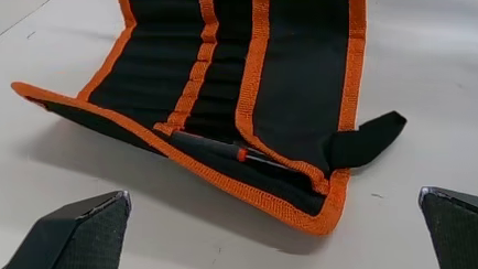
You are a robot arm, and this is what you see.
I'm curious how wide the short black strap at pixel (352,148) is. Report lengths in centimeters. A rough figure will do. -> Approximately 2 centimeters.
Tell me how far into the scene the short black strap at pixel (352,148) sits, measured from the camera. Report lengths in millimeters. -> It's roughly 222 millimeters from the lens.
